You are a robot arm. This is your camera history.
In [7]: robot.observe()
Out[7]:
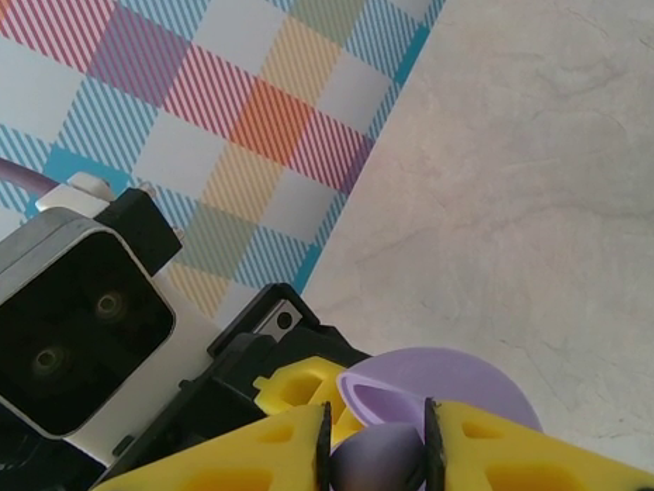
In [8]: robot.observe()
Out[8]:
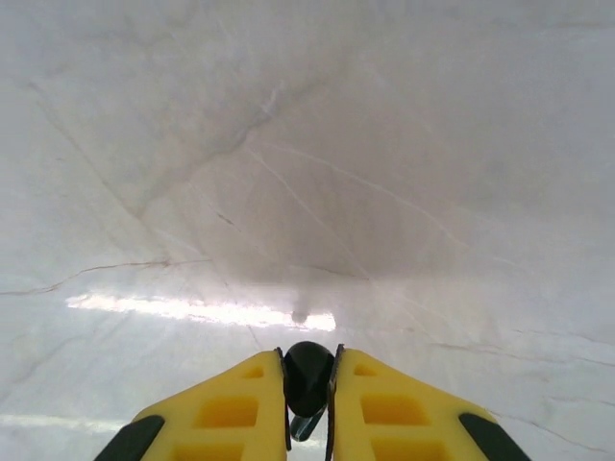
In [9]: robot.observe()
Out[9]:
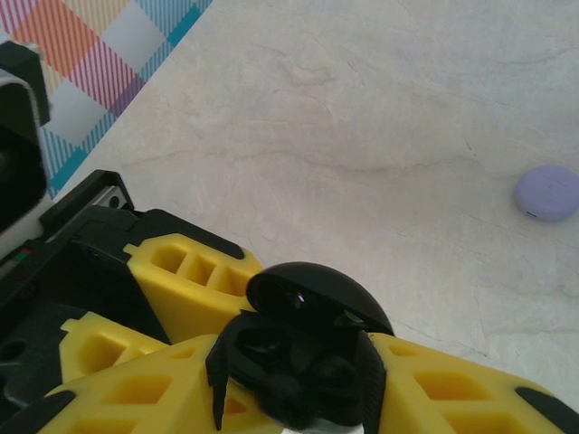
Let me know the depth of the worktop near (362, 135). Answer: 41.5 centimetres, roughly.
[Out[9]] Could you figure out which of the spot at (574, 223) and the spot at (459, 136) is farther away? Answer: the spot at (459, 136)
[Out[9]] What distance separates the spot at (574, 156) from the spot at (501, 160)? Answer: It's about 5.8 centimetres.
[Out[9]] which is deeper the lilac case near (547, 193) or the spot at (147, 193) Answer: The spot at (147, 193) is further away.
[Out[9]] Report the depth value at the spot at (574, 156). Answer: I'd say 32.3 centimetres.
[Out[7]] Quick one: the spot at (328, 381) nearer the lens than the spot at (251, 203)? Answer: Yes
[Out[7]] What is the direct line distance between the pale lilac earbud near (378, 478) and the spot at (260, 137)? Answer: Estimated: 67.2 centimetres.
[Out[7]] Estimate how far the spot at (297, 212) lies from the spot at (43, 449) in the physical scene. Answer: Best guess: 58.0 centimetres.
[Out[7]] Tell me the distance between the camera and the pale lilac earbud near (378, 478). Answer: I'd estimate 8.4 centimetres.
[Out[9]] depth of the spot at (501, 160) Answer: Looks like 34.6 centimetres.
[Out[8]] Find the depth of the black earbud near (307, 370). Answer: It's about 8.2 centimetres away.
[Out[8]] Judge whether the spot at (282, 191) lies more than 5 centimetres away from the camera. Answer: Yes
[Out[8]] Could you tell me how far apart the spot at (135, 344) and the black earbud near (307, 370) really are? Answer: Roughly 6.9 centimetres.
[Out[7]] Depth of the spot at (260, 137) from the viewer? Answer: That's 72.5 centimetres.
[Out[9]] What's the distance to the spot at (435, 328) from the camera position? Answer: Around 31.6 centimetres.
